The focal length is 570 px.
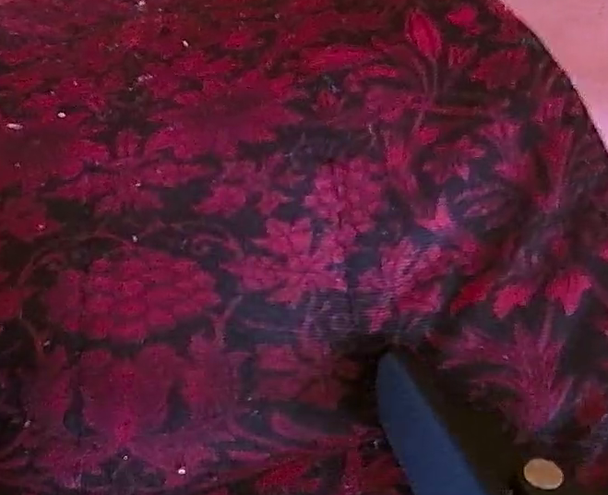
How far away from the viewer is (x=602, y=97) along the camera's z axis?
0.302m

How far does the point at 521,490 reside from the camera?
7.7 cm

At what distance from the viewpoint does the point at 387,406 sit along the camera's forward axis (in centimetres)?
11.3

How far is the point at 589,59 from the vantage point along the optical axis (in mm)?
332

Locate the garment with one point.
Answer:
(135,196)
